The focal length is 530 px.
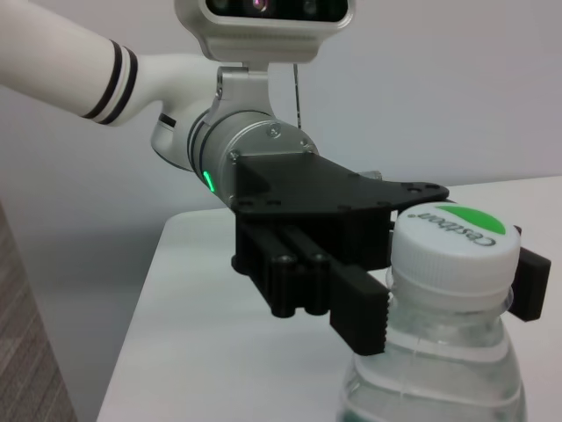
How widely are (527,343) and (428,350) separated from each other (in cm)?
30.2

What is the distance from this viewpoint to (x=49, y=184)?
2.331 feet

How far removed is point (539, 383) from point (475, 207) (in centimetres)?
30.4

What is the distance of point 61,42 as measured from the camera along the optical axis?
0.359 m

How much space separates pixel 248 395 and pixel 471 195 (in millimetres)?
431

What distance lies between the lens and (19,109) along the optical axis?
0.665 m

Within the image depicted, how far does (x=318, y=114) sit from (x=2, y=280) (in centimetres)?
143.9

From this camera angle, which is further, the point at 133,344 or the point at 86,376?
the point at 86,376

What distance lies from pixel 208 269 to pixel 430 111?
357 mm

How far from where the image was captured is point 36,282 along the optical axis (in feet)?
2.551

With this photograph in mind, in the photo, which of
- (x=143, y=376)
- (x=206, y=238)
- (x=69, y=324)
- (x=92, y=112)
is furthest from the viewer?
(x=69, y=324)

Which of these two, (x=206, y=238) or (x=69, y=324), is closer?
(x=206, y=238)

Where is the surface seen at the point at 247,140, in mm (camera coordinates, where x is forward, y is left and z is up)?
(292, 22, 40)

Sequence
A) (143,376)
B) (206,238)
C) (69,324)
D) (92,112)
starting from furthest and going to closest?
(69,324) → (206,238) → (143,376) → (92,112)

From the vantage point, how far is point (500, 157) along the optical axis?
730 mm

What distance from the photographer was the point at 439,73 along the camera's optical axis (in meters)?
0.680

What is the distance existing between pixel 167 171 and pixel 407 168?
32.8 centimetres

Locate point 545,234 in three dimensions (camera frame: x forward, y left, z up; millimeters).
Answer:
(597, -288, -25)

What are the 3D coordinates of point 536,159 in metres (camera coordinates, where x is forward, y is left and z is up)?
(0.732, -0.339, 0.072)

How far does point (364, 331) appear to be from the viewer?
0.538 feet

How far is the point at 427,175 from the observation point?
740 millimetres

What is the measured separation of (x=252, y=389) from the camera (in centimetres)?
41.7
